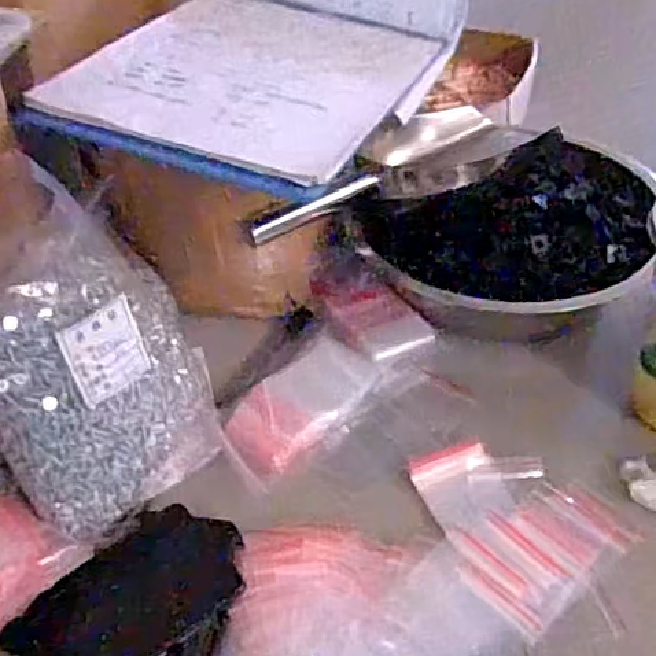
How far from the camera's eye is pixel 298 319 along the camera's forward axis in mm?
604

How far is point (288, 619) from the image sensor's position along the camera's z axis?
0.416 metres

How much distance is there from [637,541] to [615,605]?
45 millimetres

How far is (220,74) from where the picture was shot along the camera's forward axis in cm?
55.3

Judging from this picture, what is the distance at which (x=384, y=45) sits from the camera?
0.614m

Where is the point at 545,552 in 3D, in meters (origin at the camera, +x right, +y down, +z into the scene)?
(0.126, 0.130, 0.448)

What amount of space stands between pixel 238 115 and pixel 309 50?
0.126m

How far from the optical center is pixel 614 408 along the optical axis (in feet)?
1.715

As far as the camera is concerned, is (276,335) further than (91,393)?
Yes

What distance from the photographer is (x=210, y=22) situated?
2.031 ft

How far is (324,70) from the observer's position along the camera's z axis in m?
0.572

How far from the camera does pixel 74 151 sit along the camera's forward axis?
538mm

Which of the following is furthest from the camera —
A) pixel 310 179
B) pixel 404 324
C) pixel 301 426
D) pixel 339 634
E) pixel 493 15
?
pixel 493 15

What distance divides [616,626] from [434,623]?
0.101 m

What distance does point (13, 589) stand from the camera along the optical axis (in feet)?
1.374

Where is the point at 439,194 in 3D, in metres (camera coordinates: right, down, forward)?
(0.084, -0.100, 0.577)

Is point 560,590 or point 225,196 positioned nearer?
point 560,590

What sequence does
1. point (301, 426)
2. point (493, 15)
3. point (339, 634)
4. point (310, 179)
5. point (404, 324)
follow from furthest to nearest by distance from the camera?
point (493, 15) → point (404, 324) → point (301, 426) → point (310, 179) → point (339, 634)

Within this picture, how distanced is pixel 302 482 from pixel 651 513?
21.4 cm

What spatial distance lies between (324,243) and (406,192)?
0.073 metres

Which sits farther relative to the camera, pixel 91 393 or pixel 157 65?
pixel 157 65

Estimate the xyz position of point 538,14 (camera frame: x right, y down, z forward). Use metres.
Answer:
(0.383, -0.570, 1.392)
